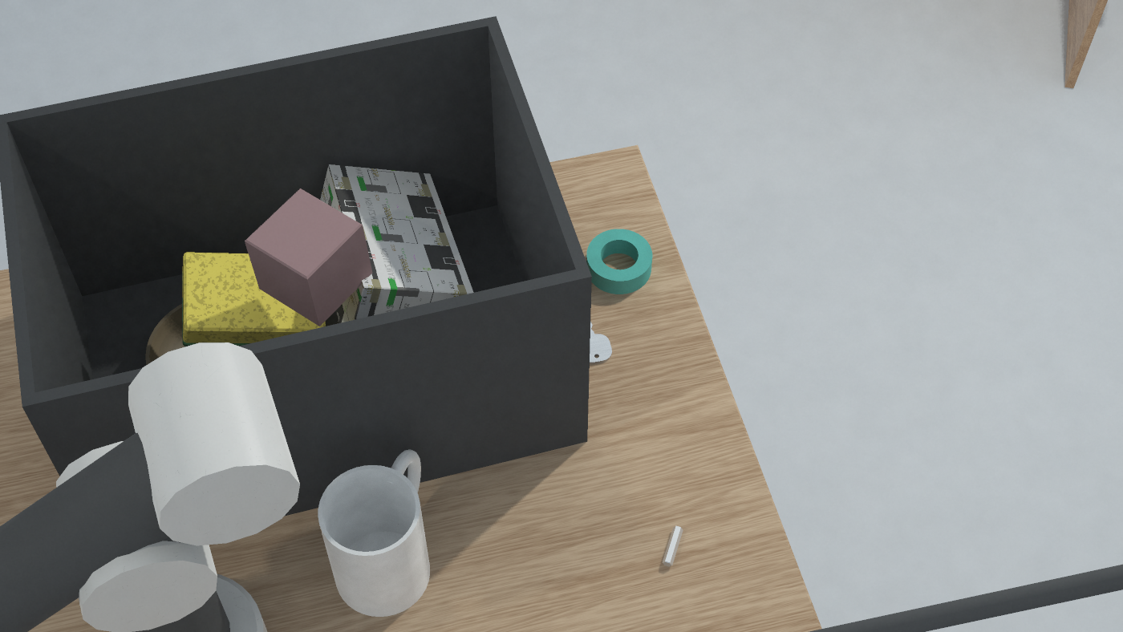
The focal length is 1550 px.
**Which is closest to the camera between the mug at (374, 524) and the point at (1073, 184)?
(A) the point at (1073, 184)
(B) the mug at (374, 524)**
(B) the mug at (374, 524)

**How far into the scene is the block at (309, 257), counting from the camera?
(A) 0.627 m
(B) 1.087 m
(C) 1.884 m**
(B) 1.087 m

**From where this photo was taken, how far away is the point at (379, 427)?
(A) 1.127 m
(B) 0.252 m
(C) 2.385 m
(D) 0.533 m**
(A) 1.127 m

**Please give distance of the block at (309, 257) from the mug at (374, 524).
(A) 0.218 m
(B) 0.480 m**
(A) 0.218 m

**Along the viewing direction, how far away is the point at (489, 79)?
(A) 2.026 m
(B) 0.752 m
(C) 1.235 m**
(C) 1.235 m

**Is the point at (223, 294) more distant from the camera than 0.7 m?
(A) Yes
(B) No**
(A) Yes

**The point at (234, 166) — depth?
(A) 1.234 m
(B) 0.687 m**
(A) 1.234 m

